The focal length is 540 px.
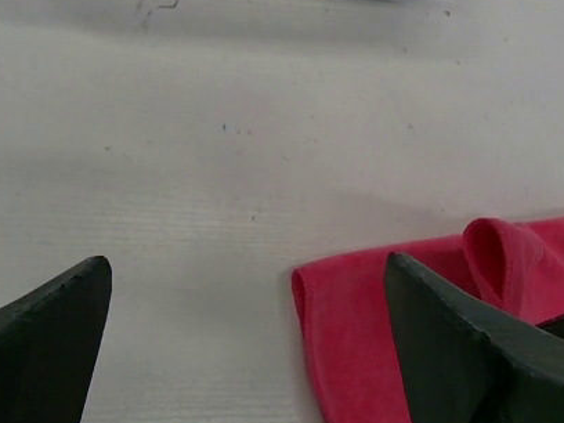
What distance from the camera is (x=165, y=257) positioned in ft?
1.069

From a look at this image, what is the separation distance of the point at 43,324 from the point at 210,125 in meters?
0.261

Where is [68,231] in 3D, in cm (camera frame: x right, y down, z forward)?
(-12.0, 1.1, 30.4)

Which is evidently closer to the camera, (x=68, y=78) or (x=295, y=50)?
(x=68, y=78)

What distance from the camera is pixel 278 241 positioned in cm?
36.0

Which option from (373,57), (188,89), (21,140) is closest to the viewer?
(21,140)

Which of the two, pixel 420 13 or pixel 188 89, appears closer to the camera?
pixel 188 89

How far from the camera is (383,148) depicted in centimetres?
41.2

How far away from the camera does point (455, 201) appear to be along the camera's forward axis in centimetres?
43.6

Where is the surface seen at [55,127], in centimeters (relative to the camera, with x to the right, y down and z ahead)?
(-13.2, -4.9, 30.9)

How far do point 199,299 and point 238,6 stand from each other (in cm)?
20.6

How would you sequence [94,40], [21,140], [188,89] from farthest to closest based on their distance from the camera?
1. [188,89]
2. [94,40]
3. [21,140]

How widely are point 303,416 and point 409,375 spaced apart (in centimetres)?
24.0

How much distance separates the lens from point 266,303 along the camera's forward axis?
35.0cm

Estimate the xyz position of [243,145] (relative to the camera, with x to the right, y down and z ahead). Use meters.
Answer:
(-0.026, -0.044, 0.360)

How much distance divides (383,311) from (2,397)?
12.13 inches

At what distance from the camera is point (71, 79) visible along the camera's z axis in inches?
12.48

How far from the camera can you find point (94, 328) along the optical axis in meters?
0.135

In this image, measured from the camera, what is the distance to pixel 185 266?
331 mm

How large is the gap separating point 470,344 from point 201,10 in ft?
1.079

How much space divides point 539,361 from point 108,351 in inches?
10.57

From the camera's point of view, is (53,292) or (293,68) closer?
(53,292)

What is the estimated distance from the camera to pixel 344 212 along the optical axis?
387 mm
